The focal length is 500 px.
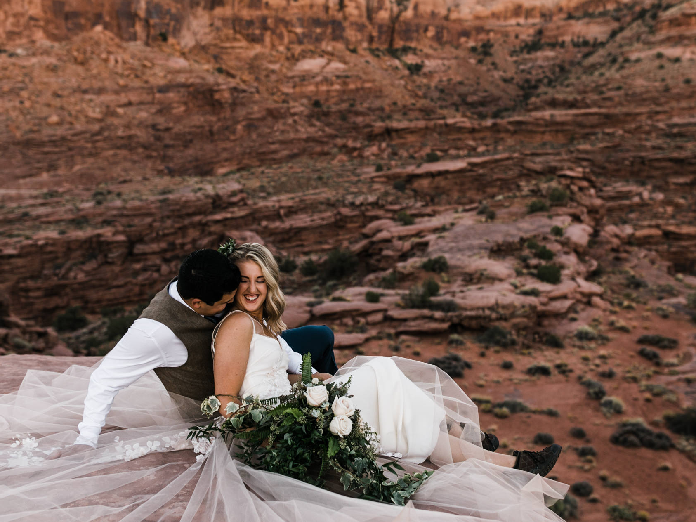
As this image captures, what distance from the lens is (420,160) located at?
3837 centimetres

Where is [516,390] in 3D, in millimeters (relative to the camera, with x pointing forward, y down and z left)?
(10970, 2831, -3738)

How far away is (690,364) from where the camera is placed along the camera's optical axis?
478 inches

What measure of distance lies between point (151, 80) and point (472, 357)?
128 ft

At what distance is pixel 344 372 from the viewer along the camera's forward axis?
4.03 m

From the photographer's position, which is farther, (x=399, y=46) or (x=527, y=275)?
(x=399, y=46)

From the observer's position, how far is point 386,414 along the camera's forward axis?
325 centimetres

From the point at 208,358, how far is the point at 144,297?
25.0 meters

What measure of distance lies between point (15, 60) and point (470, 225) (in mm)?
36939

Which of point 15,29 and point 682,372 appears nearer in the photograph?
point 682,372

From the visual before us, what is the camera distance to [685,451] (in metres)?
8.77

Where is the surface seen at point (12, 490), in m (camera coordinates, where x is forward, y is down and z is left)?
(2.65, 1.15, 1.68)

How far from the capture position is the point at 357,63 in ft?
169

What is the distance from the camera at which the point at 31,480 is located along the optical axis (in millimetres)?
2816

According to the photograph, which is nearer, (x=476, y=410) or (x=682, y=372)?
(x=476, y=410)

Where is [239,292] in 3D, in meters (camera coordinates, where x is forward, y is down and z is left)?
(3.27, 0.20, 0.69)

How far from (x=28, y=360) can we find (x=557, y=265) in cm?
1555

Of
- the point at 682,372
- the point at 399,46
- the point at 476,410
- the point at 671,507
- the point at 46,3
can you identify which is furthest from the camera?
the point at 399,46

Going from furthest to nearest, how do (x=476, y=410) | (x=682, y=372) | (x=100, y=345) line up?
1. (x=100, y=345)
2. (x=682, y=372)
3. (x=476, y=410)

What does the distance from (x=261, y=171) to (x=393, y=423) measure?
37396 mm

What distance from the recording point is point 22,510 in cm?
252

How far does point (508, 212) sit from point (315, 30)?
38061 mm

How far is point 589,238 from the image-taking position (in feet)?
70.4
